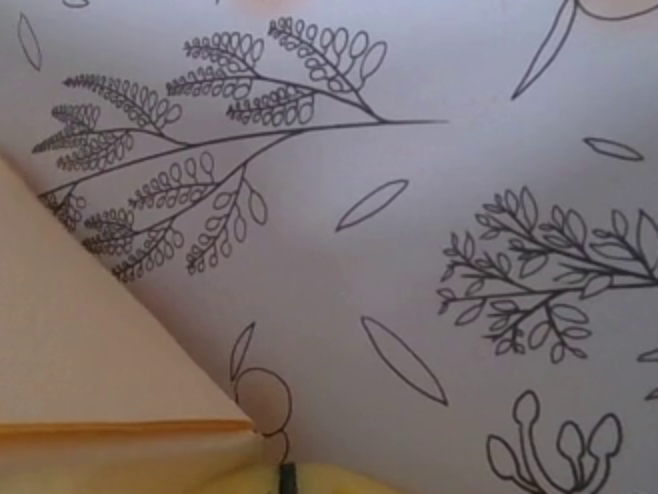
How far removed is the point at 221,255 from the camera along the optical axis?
10.8 cm

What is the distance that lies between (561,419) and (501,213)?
22 millimetres

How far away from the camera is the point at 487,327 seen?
87 millimetres

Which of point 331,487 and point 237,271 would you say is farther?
point 237,271

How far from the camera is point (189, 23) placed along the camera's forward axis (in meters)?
0.11

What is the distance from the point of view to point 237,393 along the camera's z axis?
0.347ft

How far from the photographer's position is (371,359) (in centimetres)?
9.4

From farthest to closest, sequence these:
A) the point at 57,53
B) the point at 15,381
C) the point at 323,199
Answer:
the point at 57,53 > the point at 323,199 > the point at 15,381

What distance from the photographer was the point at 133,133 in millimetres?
120

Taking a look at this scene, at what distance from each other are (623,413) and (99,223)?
0.267 feet

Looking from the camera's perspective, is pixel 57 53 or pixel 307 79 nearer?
pixel 307 79

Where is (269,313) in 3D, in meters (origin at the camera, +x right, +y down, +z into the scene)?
(-0.008, 0.009, 0.103)

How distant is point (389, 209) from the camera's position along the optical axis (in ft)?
0.31

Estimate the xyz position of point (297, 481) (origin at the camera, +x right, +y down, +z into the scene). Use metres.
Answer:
(-0.004, 0.025, 0.085)

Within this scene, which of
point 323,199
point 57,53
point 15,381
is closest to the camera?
point 15,381

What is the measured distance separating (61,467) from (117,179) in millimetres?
57

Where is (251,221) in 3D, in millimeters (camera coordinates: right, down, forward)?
(-11, -4, 106)

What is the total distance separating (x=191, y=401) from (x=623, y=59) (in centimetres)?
6.0

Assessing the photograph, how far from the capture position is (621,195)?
7.9 centimetres

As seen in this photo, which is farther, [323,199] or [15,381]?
[323,199]

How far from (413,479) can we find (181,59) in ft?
0.22

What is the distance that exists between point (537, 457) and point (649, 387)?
14 millimetres

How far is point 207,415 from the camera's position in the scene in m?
0.09
